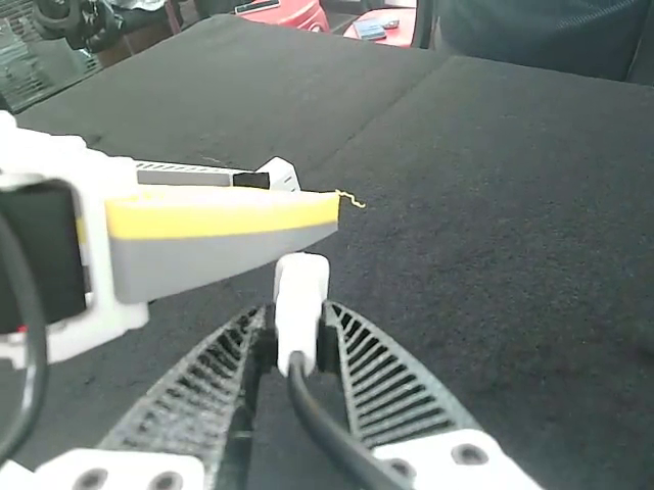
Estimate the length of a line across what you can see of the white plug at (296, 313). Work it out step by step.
Real size ≈ 1.2 cm
Edge pixels: (275, 312), (320, 316)
Apparent size = √((320 − 275)² + (316 − 312)²) = 45 px
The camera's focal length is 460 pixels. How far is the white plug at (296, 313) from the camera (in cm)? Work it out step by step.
Distance from the camera = focal length × real size / apparent size = 460 × 1.2 / 45 = 12.3 cm
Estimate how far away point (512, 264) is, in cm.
27.7
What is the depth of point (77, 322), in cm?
10.2
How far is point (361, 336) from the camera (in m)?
0.12
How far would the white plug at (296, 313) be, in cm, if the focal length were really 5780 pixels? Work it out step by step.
Distance from the camera = focal length × real size / apparent size = 5780 × 1.2 / 45 = 154.1 cm
